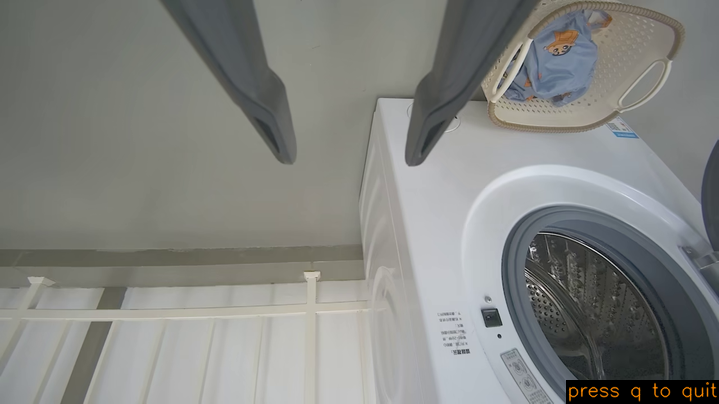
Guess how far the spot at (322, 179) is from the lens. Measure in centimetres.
80
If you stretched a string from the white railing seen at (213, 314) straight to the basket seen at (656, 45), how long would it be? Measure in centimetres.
141
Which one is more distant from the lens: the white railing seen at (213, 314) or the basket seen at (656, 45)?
white railing
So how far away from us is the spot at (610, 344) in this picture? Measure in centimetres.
48
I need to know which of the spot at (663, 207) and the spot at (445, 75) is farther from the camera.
spot at (663, 207)
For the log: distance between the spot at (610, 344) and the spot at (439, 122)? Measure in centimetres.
65
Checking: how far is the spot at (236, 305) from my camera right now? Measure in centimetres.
119
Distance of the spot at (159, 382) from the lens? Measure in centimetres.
93
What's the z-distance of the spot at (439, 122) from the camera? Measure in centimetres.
8
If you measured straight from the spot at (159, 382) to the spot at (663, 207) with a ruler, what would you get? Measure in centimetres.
146
